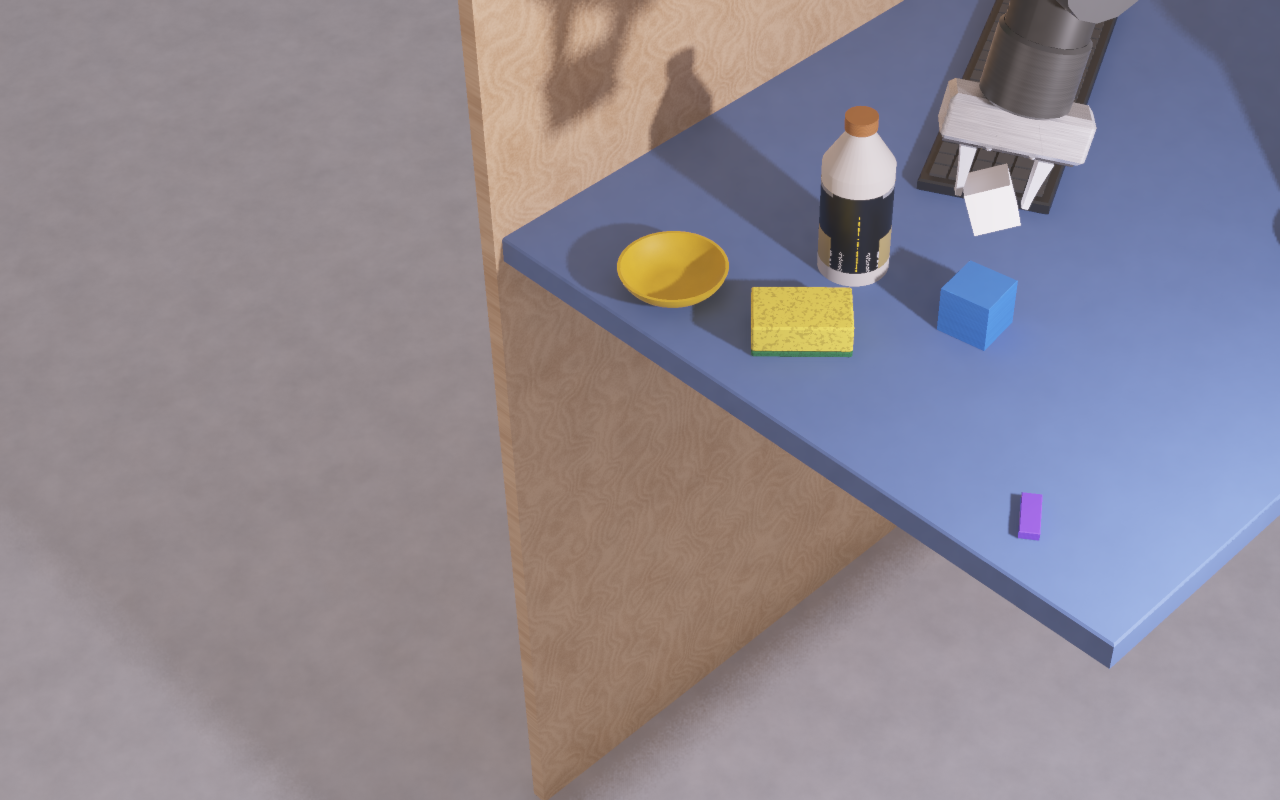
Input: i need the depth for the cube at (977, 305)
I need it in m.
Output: 1.81 meters.
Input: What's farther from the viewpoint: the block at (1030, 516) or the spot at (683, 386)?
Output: The spot at (683, 386).
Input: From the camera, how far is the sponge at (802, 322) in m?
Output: 1.82 meters.
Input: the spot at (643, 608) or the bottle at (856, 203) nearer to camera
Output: The bottle at (856, 203).
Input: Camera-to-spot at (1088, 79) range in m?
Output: 2.12 meters.
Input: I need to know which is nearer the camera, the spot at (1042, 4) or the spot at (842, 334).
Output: The spot at (1042, 4).
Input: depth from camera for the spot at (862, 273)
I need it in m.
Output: 1.90 meters.
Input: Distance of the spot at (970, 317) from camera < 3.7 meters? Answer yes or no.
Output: Yes.
